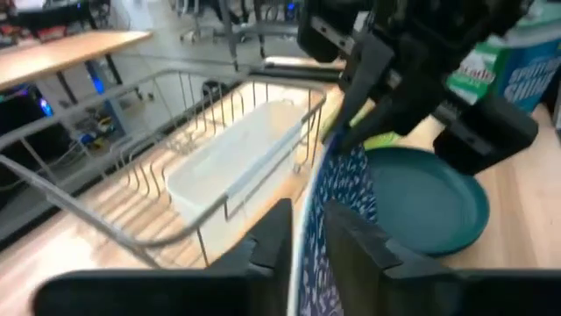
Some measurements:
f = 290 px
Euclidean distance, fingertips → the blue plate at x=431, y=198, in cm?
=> 34.7 centimeters
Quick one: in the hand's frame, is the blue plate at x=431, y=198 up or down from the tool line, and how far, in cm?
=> down 12.9 centimeters
